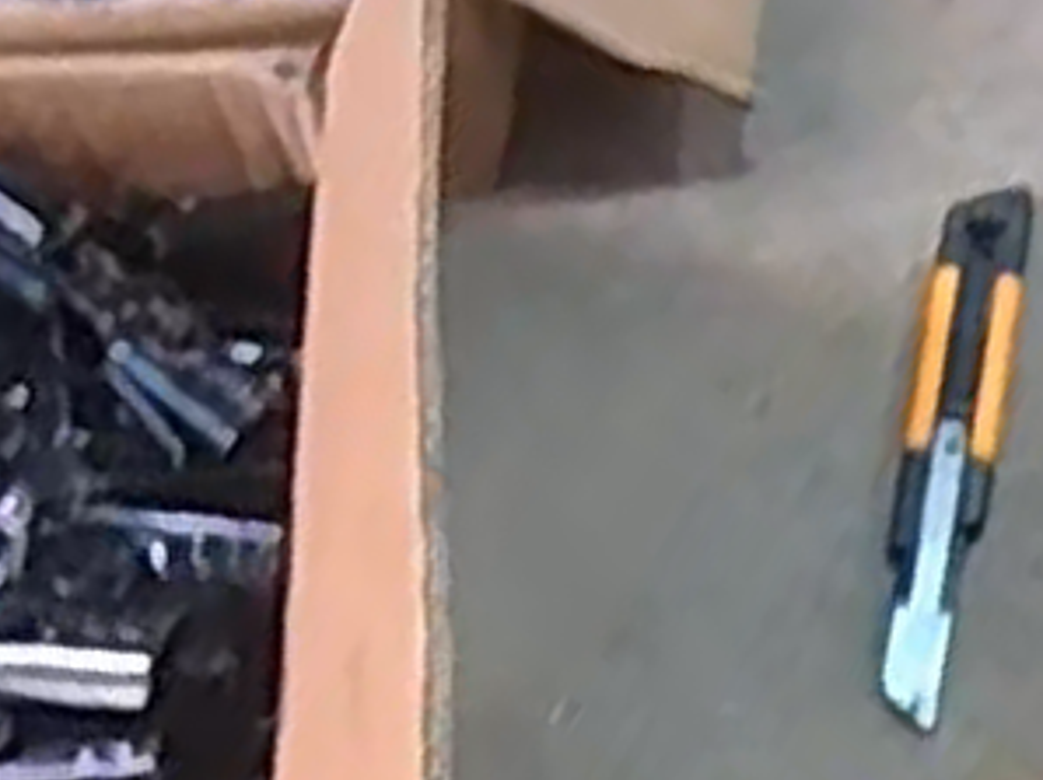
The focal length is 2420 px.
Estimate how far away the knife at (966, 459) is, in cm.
80.7
